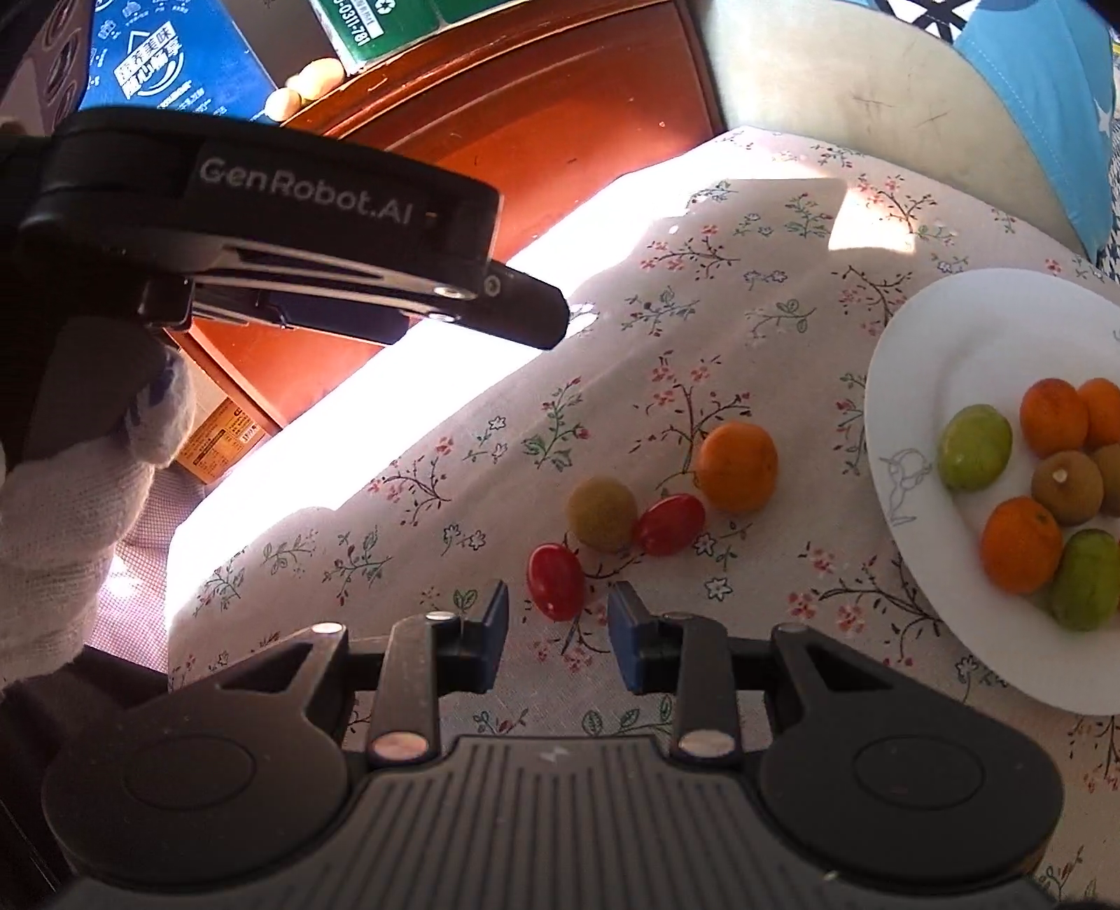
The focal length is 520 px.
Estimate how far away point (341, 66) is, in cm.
26.2
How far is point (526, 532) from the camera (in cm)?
21.9
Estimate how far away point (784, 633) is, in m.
0.08
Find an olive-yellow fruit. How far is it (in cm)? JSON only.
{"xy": [601, 512], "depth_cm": 18.8}
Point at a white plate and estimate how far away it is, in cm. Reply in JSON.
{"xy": [910, 365], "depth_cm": 17.4}
